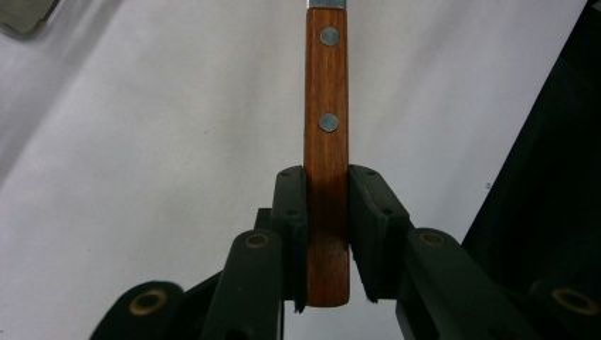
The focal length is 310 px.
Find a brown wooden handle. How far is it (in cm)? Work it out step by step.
Position in the image: (326, 106)
Endpoints: (304, 153), (347, 153)
Apparent span = 347 − 304 = 43 px
Actual span ≈ 1.2 cm
Distance from the camera = focal length × actual span / apparent span = 310 × 1.2 / 43 = 8.7 cm
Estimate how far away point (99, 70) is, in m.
0.150
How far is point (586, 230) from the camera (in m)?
0.178
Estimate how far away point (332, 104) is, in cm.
8.5
